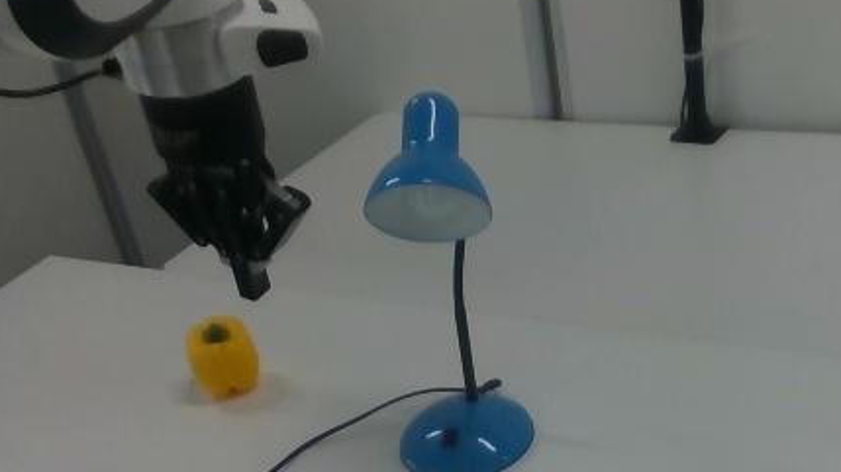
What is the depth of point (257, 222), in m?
0.871
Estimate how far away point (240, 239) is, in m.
0.864
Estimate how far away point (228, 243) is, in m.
0.874
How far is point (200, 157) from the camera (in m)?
0.797
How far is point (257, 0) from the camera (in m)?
0.792
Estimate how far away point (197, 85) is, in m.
0.760
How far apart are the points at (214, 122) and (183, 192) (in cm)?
10.3
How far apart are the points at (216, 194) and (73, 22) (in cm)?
19.9
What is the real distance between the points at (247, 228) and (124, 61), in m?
0.149
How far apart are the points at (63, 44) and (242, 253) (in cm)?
23.9
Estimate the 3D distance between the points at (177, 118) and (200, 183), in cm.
7.0
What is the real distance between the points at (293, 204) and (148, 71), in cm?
13.1
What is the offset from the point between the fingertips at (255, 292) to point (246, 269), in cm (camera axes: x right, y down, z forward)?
0.0, -1.5, -2.8
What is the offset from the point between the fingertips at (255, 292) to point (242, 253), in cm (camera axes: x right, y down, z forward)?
0.0, -2.6, -4.1
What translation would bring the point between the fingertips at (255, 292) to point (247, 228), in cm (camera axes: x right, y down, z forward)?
0.7, -4.3, -5.1
